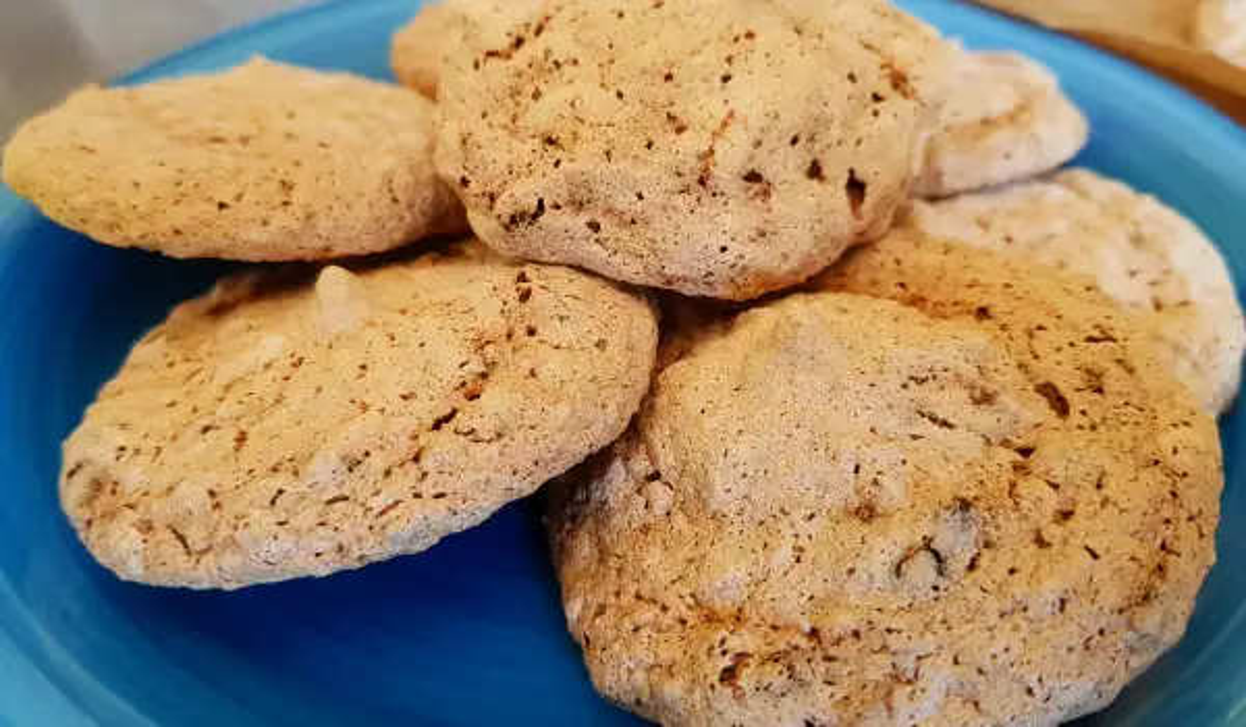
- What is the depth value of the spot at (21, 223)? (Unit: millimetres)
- 243 mm.
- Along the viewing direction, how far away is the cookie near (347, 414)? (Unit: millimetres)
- 187 mm.
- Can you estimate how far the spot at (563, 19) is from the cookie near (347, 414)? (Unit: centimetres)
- 5.8 cm.
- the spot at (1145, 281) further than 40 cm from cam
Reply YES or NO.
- NO.
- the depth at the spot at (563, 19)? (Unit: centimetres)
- 21.1 cm.
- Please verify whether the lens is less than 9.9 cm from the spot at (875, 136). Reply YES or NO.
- NO.
